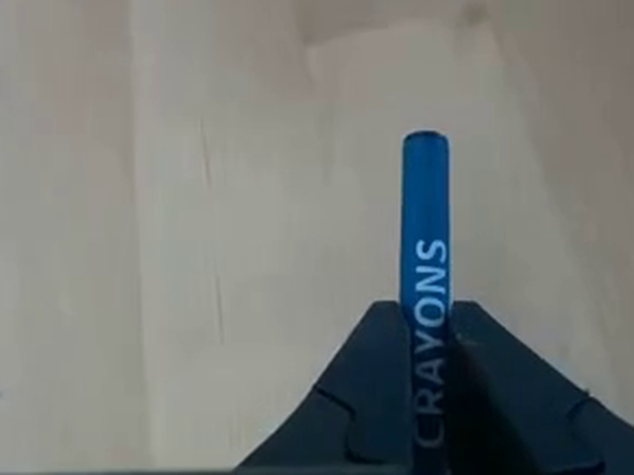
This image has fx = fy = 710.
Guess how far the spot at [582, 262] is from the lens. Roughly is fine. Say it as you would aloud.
One hundred forty-one millimetres
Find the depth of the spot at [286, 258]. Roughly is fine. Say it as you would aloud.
One hundred fifty-eight millimetres
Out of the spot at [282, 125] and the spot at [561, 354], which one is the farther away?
The spot at [282, 125]
